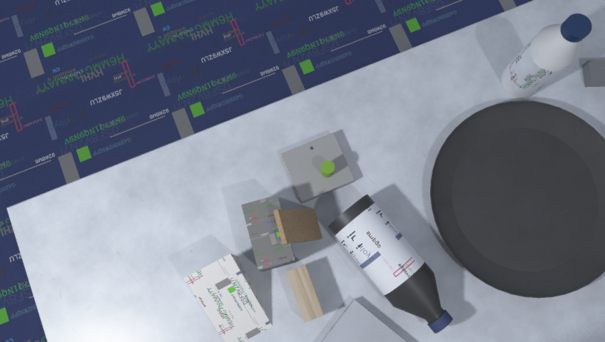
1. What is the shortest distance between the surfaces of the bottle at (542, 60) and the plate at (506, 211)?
1.0 centimeters
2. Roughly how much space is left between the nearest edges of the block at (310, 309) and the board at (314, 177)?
8.5 centimeters
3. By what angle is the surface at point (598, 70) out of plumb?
90 degrees
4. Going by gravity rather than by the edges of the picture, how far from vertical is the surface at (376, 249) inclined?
75 degrees
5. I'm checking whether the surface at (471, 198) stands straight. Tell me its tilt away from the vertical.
90 degrees
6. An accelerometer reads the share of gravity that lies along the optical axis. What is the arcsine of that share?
78 degrees
